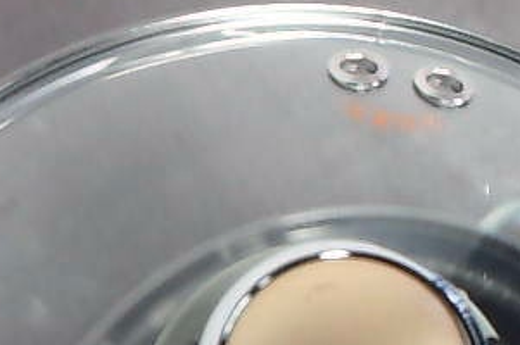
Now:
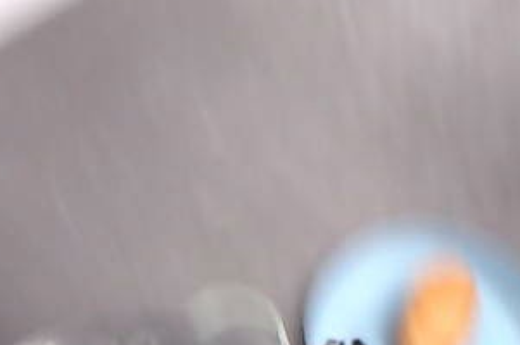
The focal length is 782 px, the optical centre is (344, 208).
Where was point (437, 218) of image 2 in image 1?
out of view
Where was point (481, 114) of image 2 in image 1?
out of view
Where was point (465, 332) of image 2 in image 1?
out of view
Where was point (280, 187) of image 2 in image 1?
out of view
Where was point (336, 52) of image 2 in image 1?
out of view
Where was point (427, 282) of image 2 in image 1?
out of view
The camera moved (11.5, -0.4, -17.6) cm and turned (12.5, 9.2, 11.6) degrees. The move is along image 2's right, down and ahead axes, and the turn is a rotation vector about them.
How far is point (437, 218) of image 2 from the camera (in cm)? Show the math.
Same point in image 1: out of view, so can't triangulate
Depth by eye ≈ 71.7 cm
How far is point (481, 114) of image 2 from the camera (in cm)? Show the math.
Same point in image 1: out of view, so can't triangulate
Depth by eye ≈ 79.9 cm
